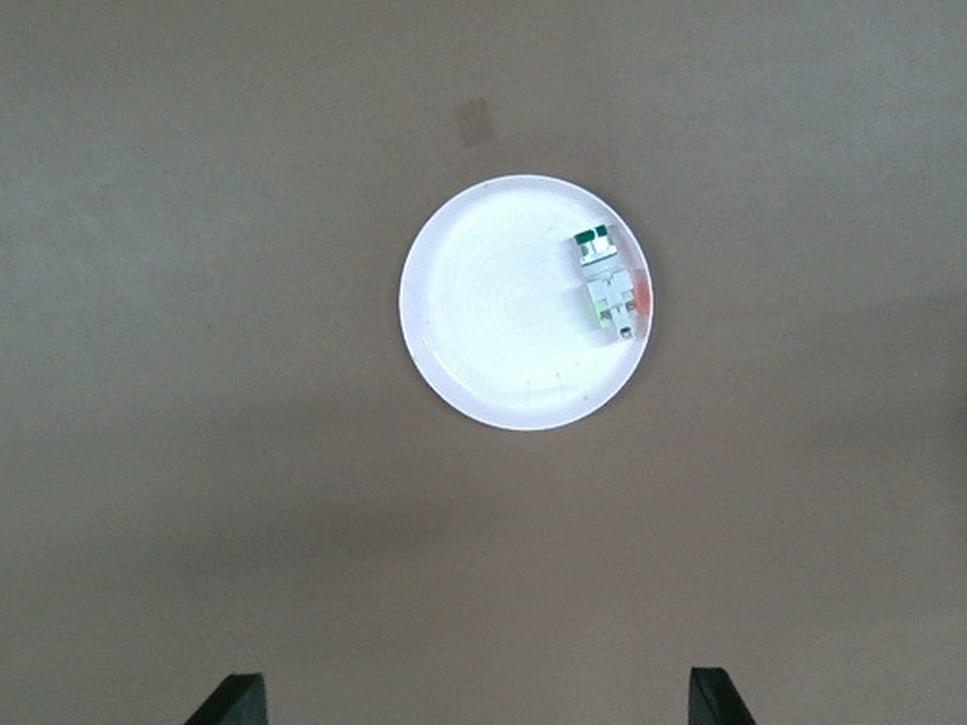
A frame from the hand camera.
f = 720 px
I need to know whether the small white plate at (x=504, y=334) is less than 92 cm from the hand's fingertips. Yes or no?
yes
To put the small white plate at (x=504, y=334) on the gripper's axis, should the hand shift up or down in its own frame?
up
